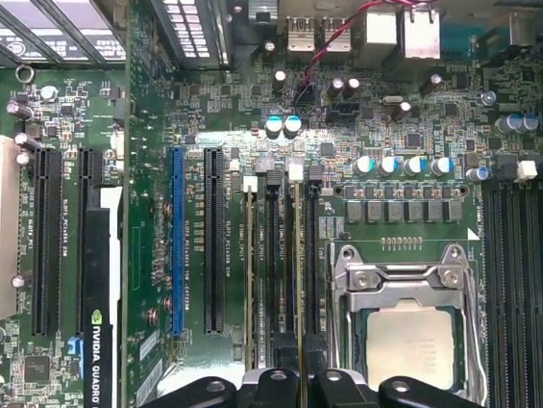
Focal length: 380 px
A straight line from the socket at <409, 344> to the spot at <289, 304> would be 0.063 meters long.
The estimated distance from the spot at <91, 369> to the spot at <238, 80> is 0.146 meters.
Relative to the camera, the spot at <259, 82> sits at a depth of 0.197 meters.
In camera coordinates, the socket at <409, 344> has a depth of 0.185 meters.
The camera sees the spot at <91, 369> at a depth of 0.119 meters.
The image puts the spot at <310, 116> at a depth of 0.197 meters.
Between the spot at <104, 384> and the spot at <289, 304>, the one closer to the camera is the spot at <104, 384>.
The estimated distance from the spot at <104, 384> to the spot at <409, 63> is 0.180 meters.
